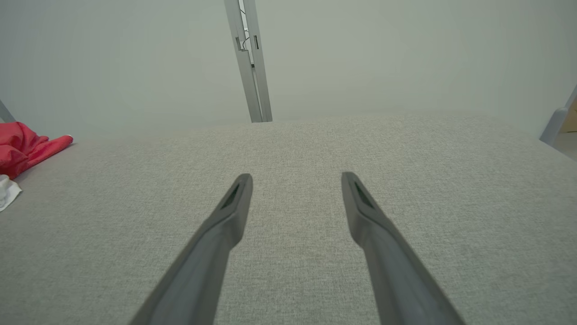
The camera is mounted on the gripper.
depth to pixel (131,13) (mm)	615
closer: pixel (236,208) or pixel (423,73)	pixel (236,208)
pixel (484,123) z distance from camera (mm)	381
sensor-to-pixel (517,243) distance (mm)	189
